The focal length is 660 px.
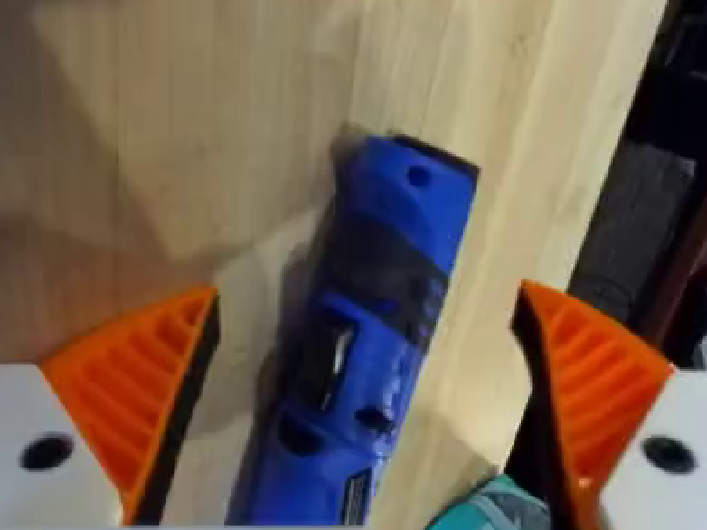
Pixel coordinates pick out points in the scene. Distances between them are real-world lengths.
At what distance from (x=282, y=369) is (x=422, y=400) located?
0.340 ft

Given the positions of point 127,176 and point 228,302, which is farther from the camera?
point 228,302

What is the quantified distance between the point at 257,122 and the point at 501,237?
0.15 meters

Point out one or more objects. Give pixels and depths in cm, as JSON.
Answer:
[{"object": "blue pen-shaped screwdriver", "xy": [360, 351], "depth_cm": 20.6}]

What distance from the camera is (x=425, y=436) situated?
33.9 cm

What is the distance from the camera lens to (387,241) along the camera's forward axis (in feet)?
0.64

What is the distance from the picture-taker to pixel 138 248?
17.2 cm

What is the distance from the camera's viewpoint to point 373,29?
19.0cm

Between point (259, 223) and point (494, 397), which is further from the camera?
point (494, 397)

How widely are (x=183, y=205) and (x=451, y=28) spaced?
0.10 meters

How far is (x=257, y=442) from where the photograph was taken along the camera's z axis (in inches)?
9.73

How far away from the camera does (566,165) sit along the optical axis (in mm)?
300

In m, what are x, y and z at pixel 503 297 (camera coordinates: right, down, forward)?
(0.073, 0.016, 0.322)

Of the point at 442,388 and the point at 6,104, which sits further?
the point at 442,388

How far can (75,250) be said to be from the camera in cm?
16.0

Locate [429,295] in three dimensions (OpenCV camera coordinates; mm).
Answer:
(24, 10, 211)

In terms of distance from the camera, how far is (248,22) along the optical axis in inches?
6.41
